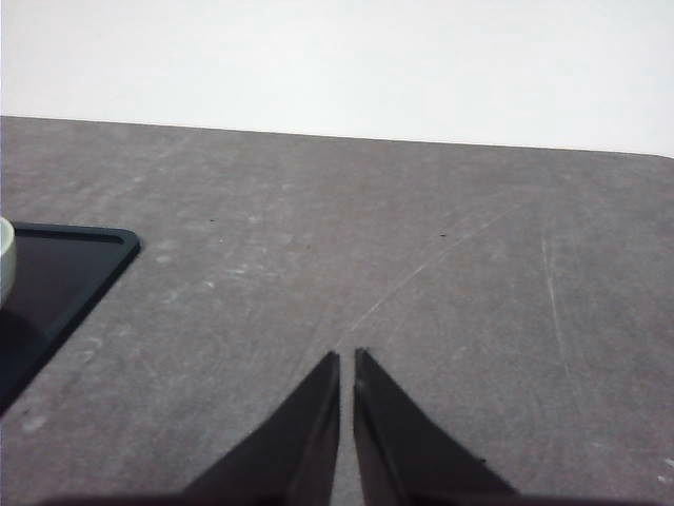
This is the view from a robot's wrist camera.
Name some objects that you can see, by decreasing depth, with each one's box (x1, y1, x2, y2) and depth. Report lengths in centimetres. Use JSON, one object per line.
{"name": "black tray", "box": [0, 222, 140, 416], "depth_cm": 37.3}
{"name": "white bowl", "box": [0, 217, 16, 308], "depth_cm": 29.2}

